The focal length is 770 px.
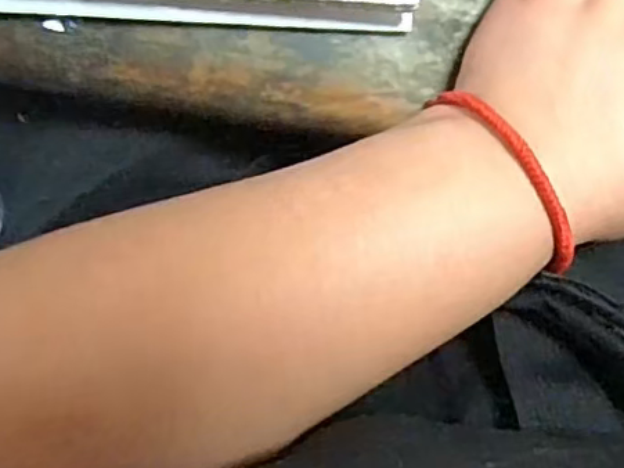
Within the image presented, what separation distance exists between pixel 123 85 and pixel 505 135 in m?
0.14

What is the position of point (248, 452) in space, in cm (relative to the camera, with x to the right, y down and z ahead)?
(-1.6, 5.7, 22.2)

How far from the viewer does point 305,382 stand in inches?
8.85

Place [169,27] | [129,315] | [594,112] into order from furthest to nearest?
[169,27]
[594,112]
[129,315]

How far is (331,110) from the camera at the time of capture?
0.946ft

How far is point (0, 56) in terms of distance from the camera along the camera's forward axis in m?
0.29

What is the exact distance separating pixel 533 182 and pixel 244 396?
10.3 cm

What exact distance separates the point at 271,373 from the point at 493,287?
0.07m

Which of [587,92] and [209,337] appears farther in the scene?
[587,92]

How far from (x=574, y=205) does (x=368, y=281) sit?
0.07 m

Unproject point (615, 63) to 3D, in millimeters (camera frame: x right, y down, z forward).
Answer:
(98, -55, 237)

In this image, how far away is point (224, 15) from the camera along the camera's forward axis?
0.27 metres

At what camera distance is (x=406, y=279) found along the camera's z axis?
0.22 m

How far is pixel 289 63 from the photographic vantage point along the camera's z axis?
0.28 metres

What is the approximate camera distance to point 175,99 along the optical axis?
0.944ft

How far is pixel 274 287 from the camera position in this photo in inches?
8.63

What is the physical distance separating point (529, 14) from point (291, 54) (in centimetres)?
8.9

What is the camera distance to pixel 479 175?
0.753 feet

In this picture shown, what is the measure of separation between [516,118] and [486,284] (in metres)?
0.05

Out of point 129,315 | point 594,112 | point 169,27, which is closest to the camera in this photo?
point 129,315

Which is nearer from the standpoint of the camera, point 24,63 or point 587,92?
point 587,92

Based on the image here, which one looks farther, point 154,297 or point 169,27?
point 169,27

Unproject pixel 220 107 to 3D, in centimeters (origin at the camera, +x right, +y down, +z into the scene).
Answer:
(-3.3, -4.7, 28.7)
